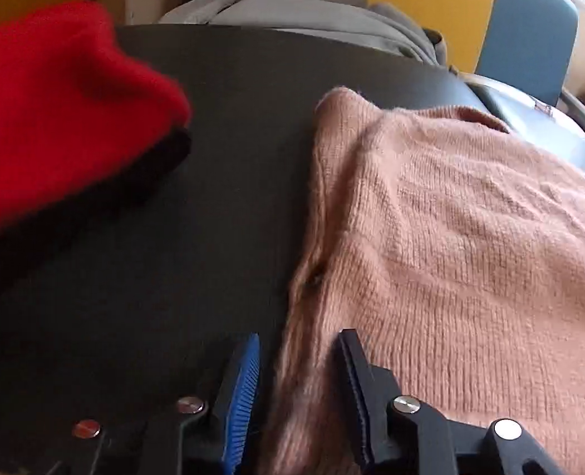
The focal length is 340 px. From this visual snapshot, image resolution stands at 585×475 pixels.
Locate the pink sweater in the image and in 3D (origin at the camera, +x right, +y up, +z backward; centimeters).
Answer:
(482,283), at (8.1, -1.9, -13.1)

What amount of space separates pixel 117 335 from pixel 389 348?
10.7 centimetres

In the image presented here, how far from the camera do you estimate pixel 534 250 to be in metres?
0.14

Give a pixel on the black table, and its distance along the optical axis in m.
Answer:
[109,306], 0.134 m

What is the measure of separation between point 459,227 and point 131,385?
15.9 centimetres

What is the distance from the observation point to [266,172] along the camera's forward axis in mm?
210

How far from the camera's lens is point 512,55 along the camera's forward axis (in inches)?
31.81

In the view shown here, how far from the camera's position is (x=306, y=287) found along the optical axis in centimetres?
13.8

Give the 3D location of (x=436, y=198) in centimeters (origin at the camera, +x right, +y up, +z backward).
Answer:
(7.3, 2.0, -16.3)

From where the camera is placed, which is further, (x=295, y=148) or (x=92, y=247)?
(x=295, y=148)

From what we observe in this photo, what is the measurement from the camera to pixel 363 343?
0.11 m

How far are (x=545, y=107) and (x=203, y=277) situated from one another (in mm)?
1061

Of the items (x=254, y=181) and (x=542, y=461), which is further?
(x=254, y=181)

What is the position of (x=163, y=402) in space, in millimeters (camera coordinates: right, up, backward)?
(-48, -61, -111)

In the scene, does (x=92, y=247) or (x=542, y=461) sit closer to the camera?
(x=542, y=461)

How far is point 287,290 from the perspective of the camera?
0.15m

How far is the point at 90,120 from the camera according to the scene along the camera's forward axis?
131 millimetres

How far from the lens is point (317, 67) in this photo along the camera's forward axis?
353mm

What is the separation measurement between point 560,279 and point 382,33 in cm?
72.7
